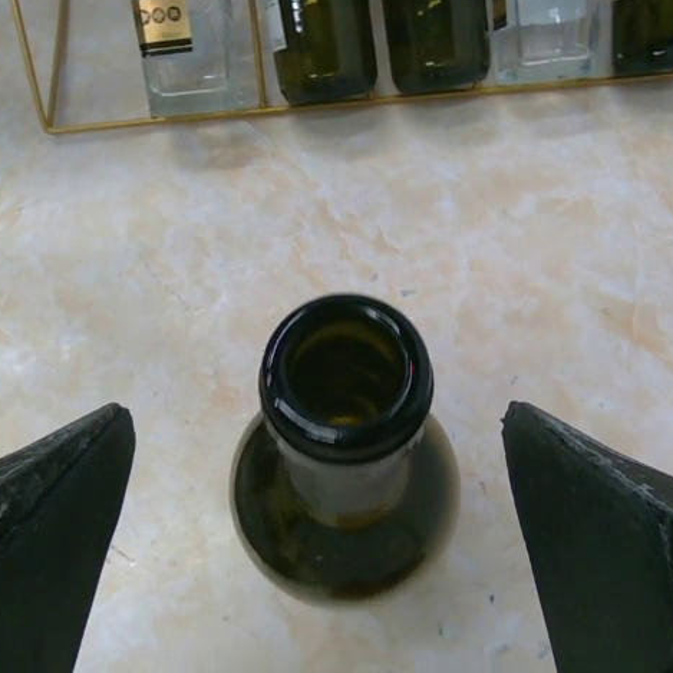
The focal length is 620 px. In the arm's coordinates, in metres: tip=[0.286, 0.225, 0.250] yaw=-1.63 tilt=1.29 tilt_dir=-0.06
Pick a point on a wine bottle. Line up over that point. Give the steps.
Wine bottle: at (346, 451)
Spot straight below the gripper: (318, 418)
Error right in the image ≈ 0.004 m
Error up in the image ≈ -0.020 m
Image right, in the arm's axes = (cos(yaw), sin(yaw)) = (cos(-1.63), sin(-1.63)) = (-0.059, -0.998)
Image up, in the arm's axes = (-sin(yaw), cos(yaw)) = (0.998, -0.059)
Move = error right × image right + error up × image up = 0.004 × (-0.059, -0.998) + (-0.020) × (0.998, -0.059) = (-0.020, -0.003) m
Target = tip + move = (0.286, 0.225) + (-0.020, -0.003) = (0.266, 0.222) m
Distance to move = √((-0.020)² + (-0.003)²) = 0.02022 m
Lined up before the move (within 0.02 m)? 0.02022 ≥ 0.02, so no
